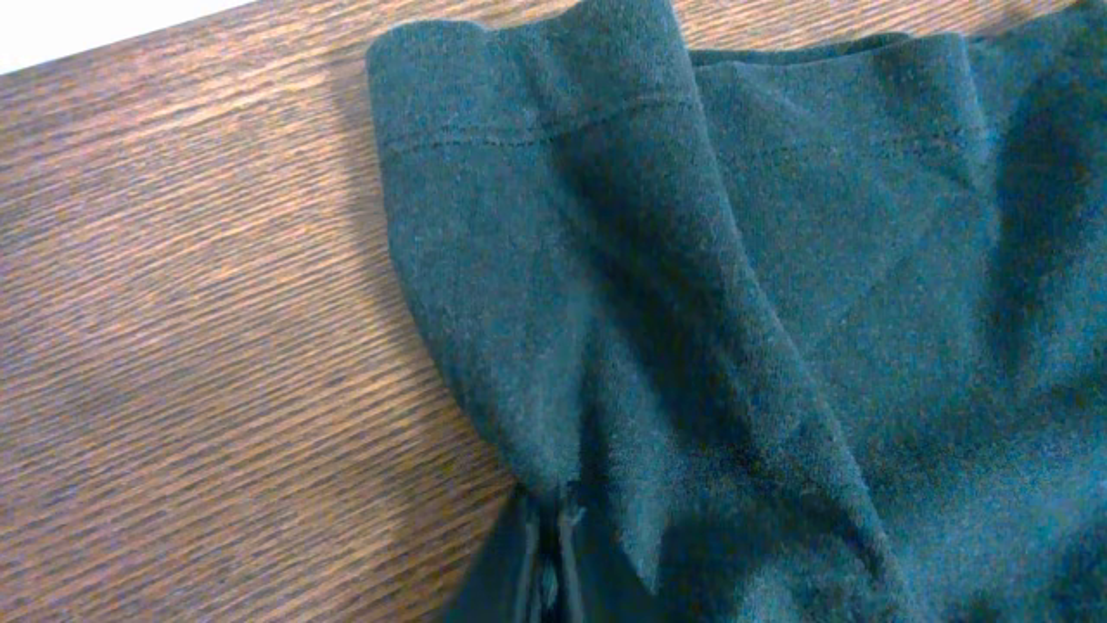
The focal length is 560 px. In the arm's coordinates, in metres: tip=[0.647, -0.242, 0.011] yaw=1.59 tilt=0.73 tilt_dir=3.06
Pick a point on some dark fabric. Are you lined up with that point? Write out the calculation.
Dark fabric: pixel (751, 251)
Where the gripper would land if lowered vertically: (545, 507)
Offset right in the image ≈ 0.044 m
Offset up in the image ≈ 0.052 m
Image right, in the arm's axes = (cos(yaw), sin(yaw)) = (cos(1.59), sin(1.59)) = (-0.019, 1.000)
Image up, in the arm's axes = (-sin(yaw), cos(yaw)) = (-1.000, -0.019)
Move = offset right · image right + offset up · image up = 0.044 · (-0.019, 1.000) + 0.052 · (-1.000, -0.019) = (-0.053, 0.043) m
Goal = tip + move = (0.647, -0.242) + (-0.053, 0.043) = (0.594, -0.199) m
Distance to move = √((-0.053)² + 0.043²) = 0.068 m
Lined up (within 0.02 m)? 0.068 ≥ 0.02, so no
